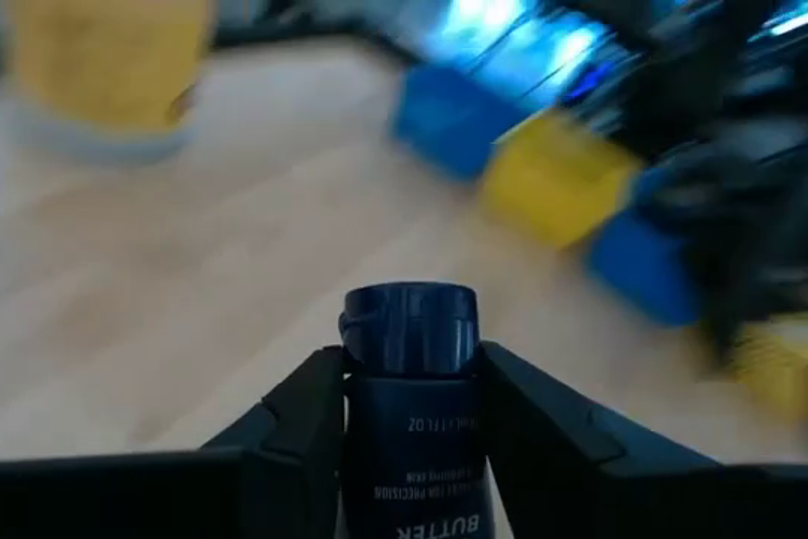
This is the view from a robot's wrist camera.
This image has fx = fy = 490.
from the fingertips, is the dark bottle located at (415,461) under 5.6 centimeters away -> yes
